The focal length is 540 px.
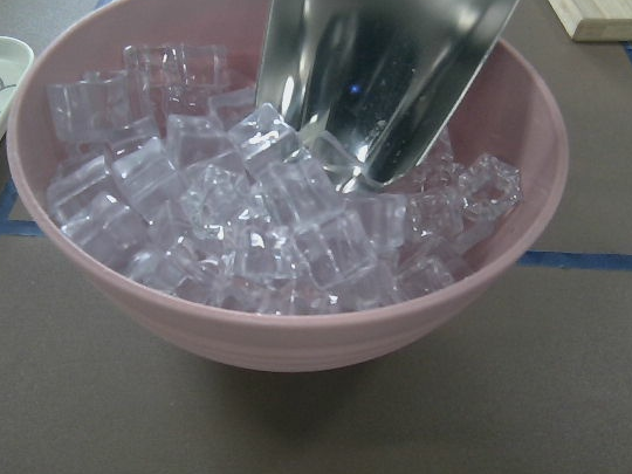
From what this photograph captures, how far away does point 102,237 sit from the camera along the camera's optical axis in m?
0.182

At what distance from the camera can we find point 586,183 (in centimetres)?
32.2

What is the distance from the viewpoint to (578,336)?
10.14 inches

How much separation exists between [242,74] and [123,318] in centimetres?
13.6

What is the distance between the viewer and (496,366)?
0.245 meters

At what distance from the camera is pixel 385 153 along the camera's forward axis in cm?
23.8

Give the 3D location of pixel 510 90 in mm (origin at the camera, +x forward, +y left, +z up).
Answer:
(230, -81, 61)

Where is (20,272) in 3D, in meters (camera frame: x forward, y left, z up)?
(0.263, 0.145, -0.017)

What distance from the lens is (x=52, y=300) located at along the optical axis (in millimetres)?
254

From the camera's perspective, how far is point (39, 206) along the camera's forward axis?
16.8 centimetres

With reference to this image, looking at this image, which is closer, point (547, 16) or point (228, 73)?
point (228, 73)

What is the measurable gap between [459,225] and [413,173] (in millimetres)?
39

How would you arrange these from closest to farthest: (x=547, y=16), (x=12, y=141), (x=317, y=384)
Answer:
1. (x=12, y=141)
2. (x=317, y=384)
3. (x=547, y=16)

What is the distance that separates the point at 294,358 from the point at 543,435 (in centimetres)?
13.0

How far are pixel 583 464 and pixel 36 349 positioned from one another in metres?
0.238

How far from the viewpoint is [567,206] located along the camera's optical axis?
12.17 inches

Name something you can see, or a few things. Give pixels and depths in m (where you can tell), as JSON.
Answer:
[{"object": "ice", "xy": [275, 204]}, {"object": "scoop", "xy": [392, 64], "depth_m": 0.236}]

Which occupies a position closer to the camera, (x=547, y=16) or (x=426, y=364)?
(x=426, y=364)
